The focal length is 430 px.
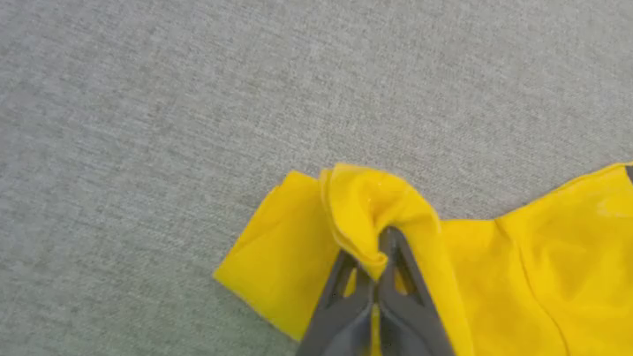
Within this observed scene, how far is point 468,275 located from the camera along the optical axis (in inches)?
5.15

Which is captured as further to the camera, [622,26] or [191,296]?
[622,26]

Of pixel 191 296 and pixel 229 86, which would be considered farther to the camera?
pixel 229 86

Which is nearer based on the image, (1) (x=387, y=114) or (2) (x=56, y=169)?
(2) (x=56, y=169)

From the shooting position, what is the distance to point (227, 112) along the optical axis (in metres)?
0.141

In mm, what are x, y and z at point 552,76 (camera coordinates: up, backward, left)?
(44, -179, -101)

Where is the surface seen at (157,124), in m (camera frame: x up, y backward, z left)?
(0.016, -0.135, 0.047)

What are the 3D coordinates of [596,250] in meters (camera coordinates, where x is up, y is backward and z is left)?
(-0.024, -0.132, -0.092)

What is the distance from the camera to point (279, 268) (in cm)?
11.7

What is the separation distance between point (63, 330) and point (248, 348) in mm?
46

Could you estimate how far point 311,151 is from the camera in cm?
14.1

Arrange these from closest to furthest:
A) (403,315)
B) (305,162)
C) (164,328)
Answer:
(403,315), (164,328), (305,162)

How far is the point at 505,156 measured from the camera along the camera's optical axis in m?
0.155

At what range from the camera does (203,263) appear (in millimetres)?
122

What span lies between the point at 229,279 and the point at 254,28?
8.8 cm

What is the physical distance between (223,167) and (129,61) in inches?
1.79

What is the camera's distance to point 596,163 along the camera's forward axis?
16.3cm

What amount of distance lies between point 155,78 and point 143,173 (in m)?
0.032

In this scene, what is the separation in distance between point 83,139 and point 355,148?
0.081 meters

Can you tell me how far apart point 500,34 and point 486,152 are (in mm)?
61

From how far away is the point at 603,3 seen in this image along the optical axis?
0.696 ft

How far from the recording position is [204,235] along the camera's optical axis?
0.125m

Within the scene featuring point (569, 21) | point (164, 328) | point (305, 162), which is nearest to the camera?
point (164, 328)
